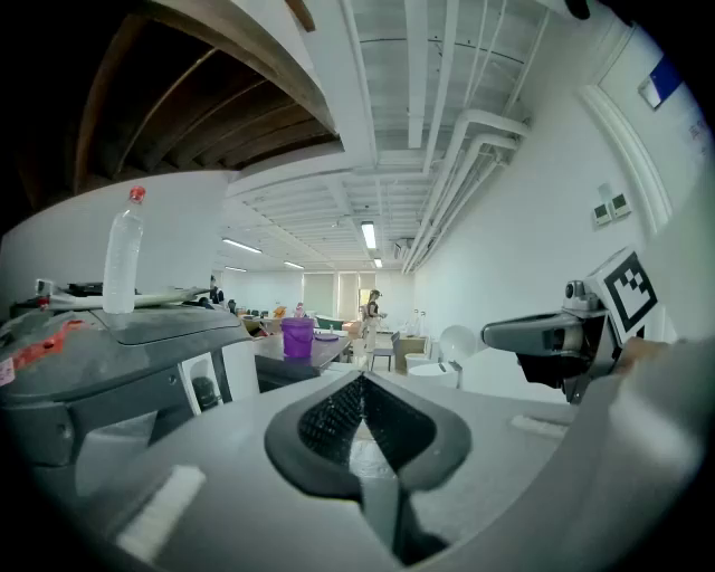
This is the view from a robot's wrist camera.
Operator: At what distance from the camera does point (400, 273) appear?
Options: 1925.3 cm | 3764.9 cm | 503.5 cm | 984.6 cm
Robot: 503.5 cm
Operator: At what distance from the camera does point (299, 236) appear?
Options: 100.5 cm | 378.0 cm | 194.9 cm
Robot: 378.0 cm
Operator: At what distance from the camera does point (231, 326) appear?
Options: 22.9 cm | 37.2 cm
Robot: 37.2 cm
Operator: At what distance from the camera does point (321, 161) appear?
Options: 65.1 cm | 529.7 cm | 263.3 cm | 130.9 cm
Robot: 130.9 cm
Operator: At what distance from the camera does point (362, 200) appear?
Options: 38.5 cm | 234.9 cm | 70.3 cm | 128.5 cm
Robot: 234.9 cm
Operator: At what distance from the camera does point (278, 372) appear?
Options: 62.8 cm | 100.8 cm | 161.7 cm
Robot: 62.8 cm
